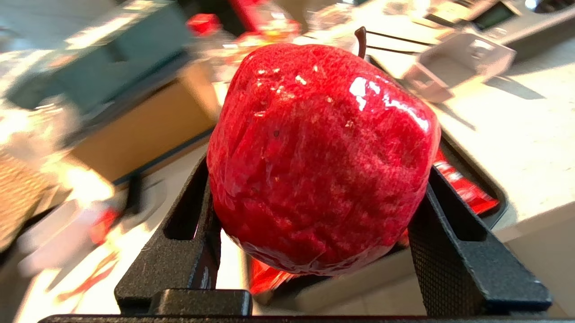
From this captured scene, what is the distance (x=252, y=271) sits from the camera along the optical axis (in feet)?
1.159

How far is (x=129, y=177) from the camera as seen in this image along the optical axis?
615mm

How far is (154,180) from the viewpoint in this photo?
1.954 feet

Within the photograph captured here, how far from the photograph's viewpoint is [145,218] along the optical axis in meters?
0.526

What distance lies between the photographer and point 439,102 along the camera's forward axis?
0.451 m

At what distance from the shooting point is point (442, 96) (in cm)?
44.3

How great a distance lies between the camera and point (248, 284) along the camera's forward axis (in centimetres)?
36.0

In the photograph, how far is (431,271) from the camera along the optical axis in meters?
0.084

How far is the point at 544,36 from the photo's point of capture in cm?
42.9
